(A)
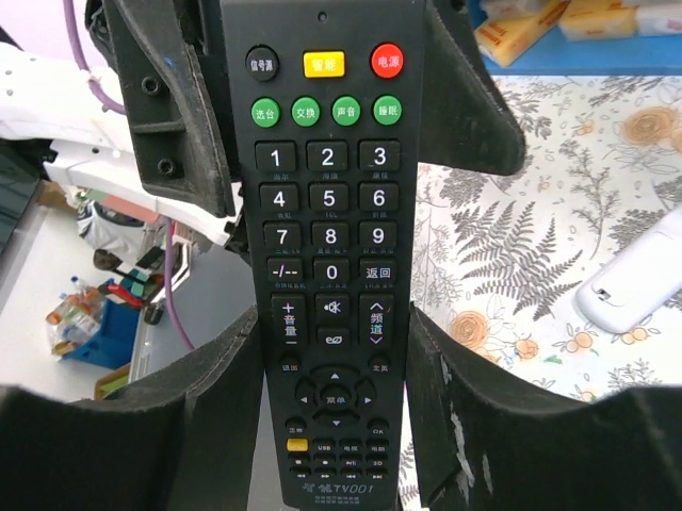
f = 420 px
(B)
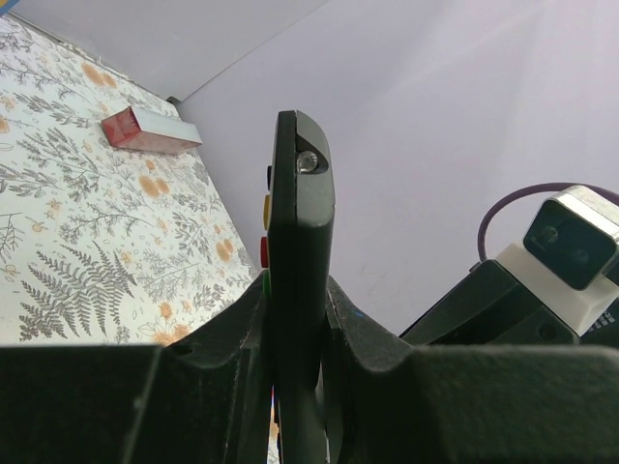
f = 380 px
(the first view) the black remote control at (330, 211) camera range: 111 millimetres
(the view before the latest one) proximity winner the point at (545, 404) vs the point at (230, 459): the point at (545, 404)
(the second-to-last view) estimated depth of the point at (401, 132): 103 millimetres
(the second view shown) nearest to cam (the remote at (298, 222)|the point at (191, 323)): the remote at (298, 222)
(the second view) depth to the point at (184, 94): 873 millimetres
